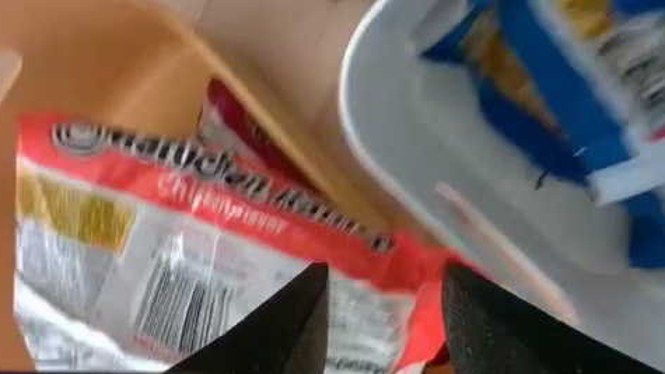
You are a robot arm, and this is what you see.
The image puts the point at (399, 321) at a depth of 12.8 centimeters.
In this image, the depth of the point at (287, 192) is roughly 13.4 centimeters.
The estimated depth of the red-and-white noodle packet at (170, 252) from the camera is 13.0 centimeters.
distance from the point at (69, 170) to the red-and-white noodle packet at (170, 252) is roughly 3.6 centimeters
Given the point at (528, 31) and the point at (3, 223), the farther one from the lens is the point at (3, 223).
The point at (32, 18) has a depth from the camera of 13.3 centimeters.
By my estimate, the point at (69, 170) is 12.8 centimeters from the camera.
